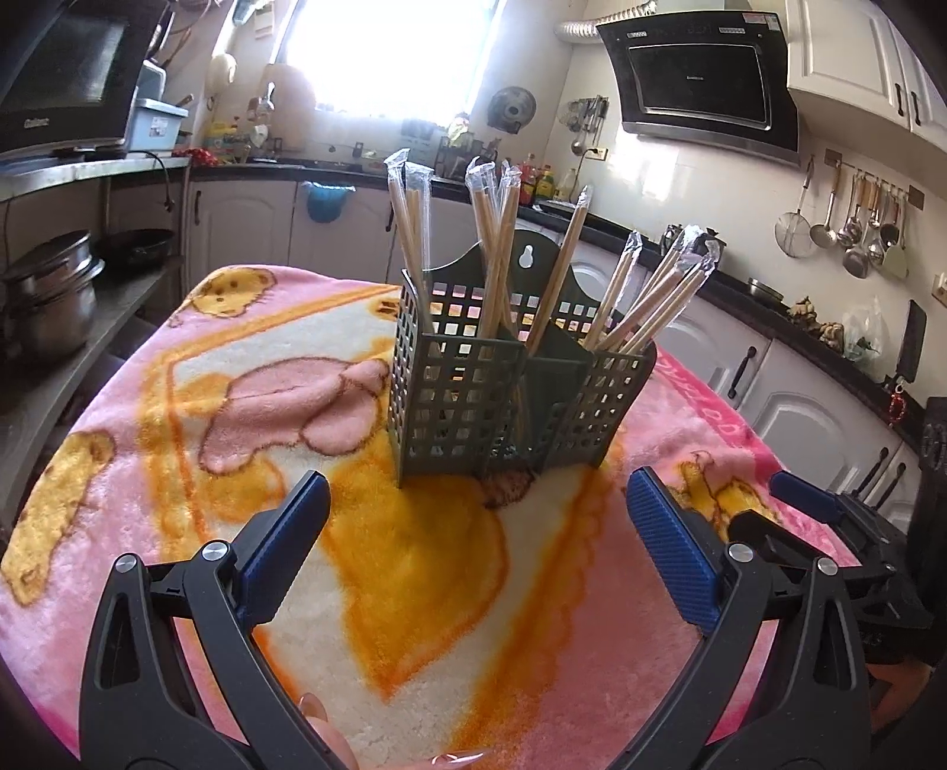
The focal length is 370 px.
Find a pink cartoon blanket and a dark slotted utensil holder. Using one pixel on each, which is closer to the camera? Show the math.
Pink cartoon blanket: at (508, 616), depth ≈ 16.3 cm
Dark slotted utensil holder: at (472, 407), depth ≈ 21.9 cm
Depths: 16.3 < 21.9
Closer: pink cartoon blanket
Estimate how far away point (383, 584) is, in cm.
16.4
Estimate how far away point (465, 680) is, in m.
0.126
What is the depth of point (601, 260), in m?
1.003
